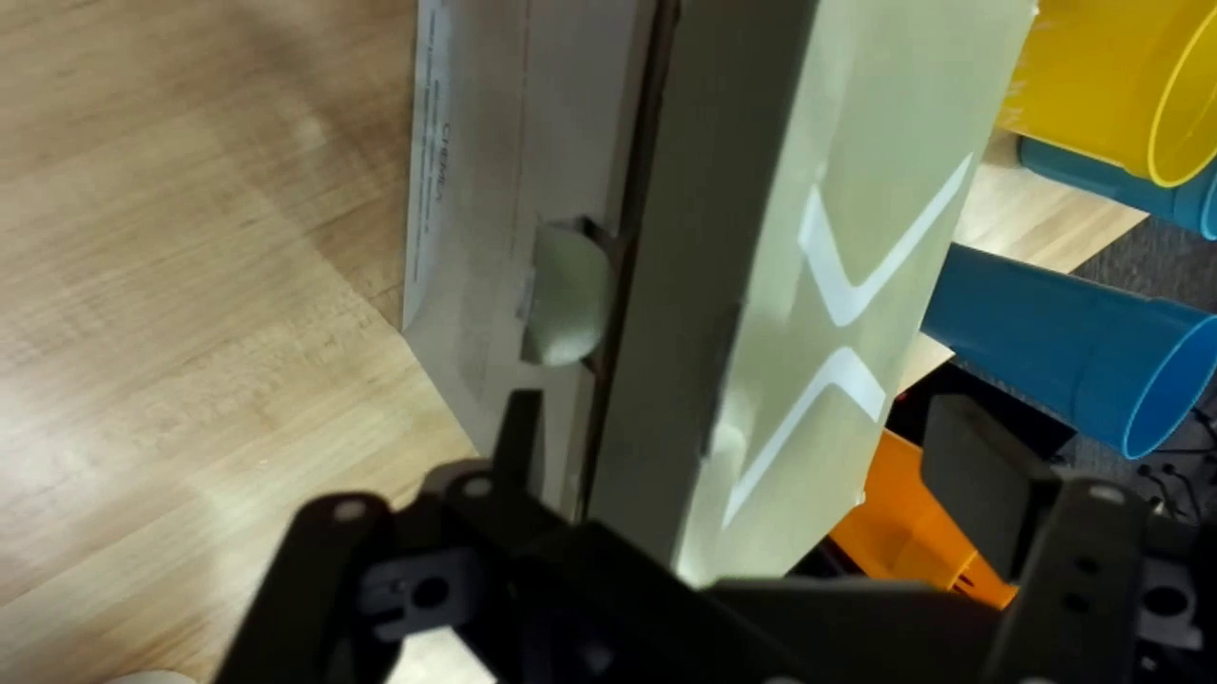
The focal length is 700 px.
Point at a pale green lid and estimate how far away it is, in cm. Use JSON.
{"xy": [855, 238], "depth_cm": 14.4}
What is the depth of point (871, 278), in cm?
16.1
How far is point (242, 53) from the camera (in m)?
0.227
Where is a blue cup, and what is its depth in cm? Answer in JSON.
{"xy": [1074, 351], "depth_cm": 38.5}
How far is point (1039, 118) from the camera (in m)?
0.338
